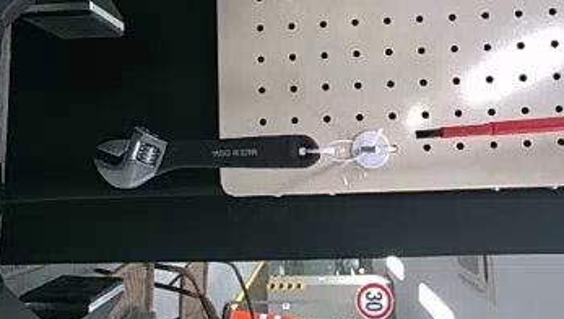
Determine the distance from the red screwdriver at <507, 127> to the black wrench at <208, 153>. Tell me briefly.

Somewhere around 18.3 cm.

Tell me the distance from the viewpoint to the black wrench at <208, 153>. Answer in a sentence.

I'd estimate 23.0 cm.

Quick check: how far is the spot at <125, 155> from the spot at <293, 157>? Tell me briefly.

About 10.9 cm apart.

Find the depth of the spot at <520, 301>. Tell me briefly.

Estimated at 220.6 cm.

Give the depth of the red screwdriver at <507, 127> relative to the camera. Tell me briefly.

Around 20.3 cm.

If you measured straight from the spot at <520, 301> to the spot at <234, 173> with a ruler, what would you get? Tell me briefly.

260.9 cm or so.

